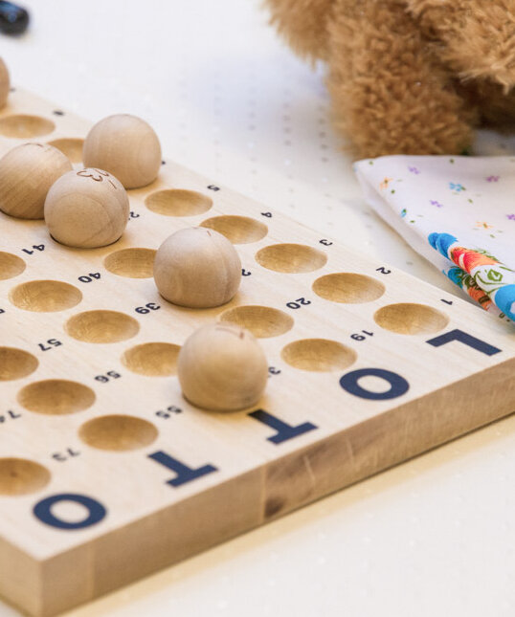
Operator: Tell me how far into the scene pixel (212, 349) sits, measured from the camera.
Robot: 48.0 centimetres
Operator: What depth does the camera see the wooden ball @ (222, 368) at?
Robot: 47.9 centimetres
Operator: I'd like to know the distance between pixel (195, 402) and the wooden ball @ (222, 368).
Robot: 1.5 centimetres
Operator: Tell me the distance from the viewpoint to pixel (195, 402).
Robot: 48.9 centimetres
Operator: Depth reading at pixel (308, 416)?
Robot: 48.8 centimetres
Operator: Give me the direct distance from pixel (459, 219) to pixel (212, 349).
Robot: 17.7 centimetres
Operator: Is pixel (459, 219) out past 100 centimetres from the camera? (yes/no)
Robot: No
